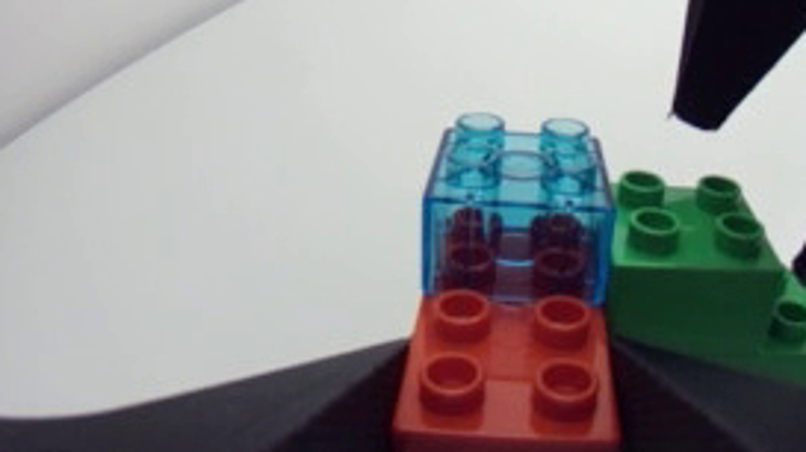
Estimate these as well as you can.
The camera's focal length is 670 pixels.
If a robot mixed up left and right and fetched what it thought was the right one of the small green brick @ 695,285 and the translucent blue brick @ 518,196 in this image, which would it bring, the small green brick @ 695,285 or the translucent blue brick @ 518,196? -> the translucent blue brick
To place a cup beside the small green brick @ 695,285 on the side away from the translucent blue brick @ 518,196, should it go right or left of the small green brick @ 695,285 in the image? -> right
Taking image rows numbered from the bottom, is the row of the small green brick @ 695,285 minus the row of the translucent blue brick @ 518,196 positive or negative? -> negative
